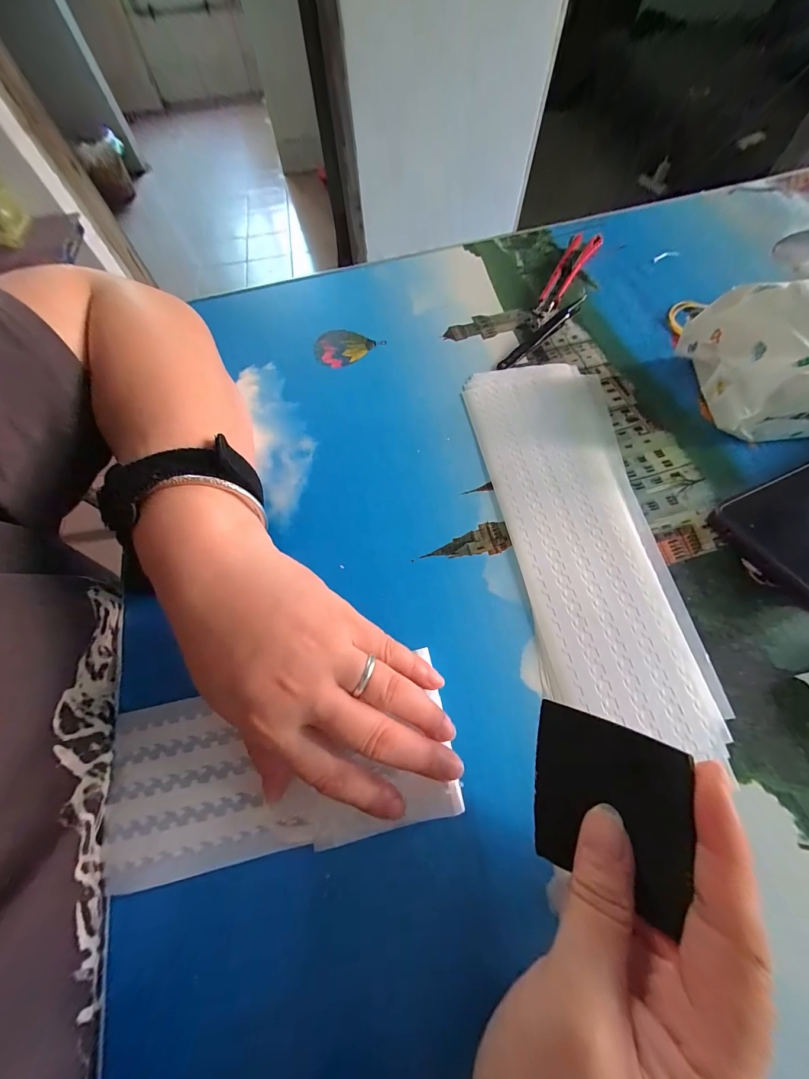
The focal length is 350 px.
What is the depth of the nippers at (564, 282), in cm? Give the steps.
Edge pixels: (598, 233), (530, 330)
Actual size across the line of sight ≈ 11.3 cm
Apparent size = √((598 − 530)² + (330 − 233)²) = 118 px
Distance from the camera = focal length × actual size ÷ apparent size = 350 × 11.3 ÷ 118 = 33.5 cm
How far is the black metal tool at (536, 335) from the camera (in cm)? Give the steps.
Edge pixels: (499, 370), (586, 295)
Actual size across the line of sight ≈ 10.1 cm
Apparent size = √((586 − 499)² + (370 − 295)²) = 115 px
Distance from the camera = focal length × actual size ÷ apparent size = 350 × 10.1 ÷ 115 = 30.7 cm
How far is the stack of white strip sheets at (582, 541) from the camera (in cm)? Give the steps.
Edge pixels: (535, 366), (696, 760)
Actual size across the line of sight ≈ 29.5 cm
Apparent size = √((696 − 535)² + (760 − 366)²) = 426 px
Distance from the camera = focal length × actual size ÷ apparent size = 350 × 29.5 ÷ 426 = 24.2 cm
